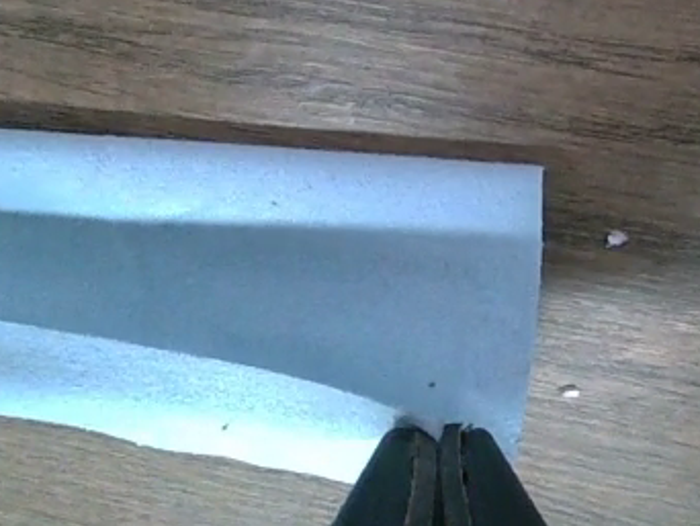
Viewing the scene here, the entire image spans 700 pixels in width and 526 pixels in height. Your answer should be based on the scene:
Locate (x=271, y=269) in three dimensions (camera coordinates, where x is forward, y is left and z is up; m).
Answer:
(0.120, 0.011, -0.001)

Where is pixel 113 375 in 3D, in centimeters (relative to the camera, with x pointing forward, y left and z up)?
(13.7, 3.8, -1.8)

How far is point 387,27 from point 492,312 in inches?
1.65

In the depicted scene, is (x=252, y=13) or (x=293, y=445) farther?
(x=293, y=445)

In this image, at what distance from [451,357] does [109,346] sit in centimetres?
5.5

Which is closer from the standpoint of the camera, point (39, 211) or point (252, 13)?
point (252, 13)

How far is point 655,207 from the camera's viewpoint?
0.102m

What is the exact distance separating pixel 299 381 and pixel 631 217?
0.181 ft

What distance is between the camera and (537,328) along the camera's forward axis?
11.6cm

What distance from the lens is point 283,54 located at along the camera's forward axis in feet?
0.350

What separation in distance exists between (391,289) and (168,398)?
0.045 metres

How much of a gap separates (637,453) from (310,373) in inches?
2.04

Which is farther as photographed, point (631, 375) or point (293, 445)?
point (293, 445)

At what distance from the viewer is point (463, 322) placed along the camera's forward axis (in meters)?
0.115

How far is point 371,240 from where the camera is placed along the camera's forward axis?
0.371 feet

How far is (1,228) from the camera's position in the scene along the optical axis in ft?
0.431

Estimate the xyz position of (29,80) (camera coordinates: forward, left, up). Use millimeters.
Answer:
(120, 47, 27)

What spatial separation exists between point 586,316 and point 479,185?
0.084 feet

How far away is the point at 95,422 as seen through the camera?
0.149 metres

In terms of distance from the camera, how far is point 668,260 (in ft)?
0.346

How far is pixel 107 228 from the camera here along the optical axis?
12.6 centimetres
